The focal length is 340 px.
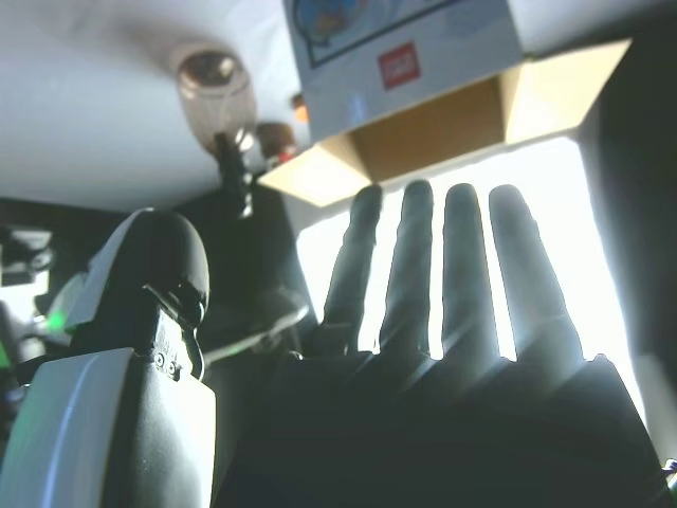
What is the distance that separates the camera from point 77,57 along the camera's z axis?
0.299 meters

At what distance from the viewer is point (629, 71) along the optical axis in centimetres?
53.8

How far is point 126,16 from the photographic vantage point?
27.2 cm
